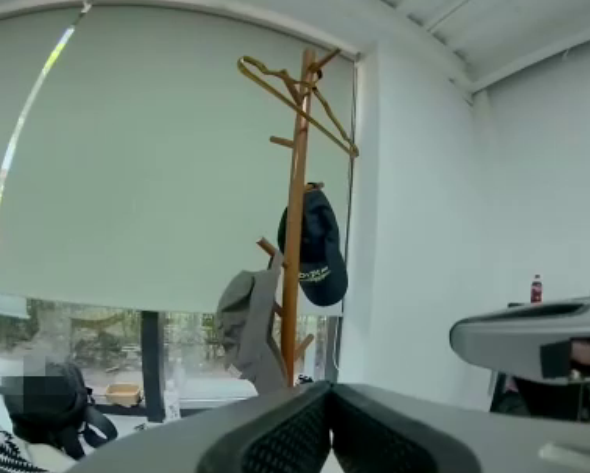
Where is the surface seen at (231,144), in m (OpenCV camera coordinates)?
(-0.293, -0.426, 1.066)

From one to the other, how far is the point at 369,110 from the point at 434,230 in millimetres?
761

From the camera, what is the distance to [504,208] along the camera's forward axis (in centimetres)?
124.9

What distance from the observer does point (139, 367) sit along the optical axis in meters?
0.991

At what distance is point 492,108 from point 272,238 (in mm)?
1924

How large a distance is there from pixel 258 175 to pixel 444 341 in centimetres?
133.4

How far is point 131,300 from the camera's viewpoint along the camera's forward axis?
2.780 ft

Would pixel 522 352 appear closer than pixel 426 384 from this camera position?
Yes

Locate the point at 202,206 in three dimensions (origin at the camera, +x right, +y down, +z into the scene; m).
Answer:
(-0.394, -0.130, 0.987)

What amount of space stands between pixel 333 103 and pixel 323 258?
1144 millimetres

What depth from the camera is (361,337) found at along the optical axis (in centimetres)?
100.0

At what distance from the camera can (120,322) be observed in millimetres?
1027

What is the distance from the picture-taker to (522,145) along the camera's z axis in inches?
45.64

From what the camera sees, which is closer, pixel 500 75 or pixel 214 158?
pixel 214 158

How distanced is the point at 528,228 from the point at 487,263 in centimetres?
36.1

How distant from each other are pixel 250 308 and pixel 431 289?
42.50 inches

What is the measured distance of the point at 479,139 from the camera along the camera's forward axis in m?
1.450

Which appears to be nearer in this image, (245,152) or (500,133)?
(245,152)

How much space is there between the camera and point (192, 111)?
3.373 ft

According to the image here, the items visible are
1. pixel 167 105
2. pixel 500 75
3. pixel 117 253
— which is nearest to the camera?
pixel 117 253

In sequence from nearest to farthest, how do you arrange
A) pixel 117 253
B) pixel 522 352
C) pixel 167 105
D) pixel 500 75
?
pixel 522 352 → pixel 117 253 → pixel 167 105 → pixel 500 75

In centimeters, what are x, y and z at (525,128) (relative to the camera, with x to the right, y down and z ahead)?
(154.1, -81.1, 113.8)

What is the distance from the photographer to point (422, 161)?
1183mm
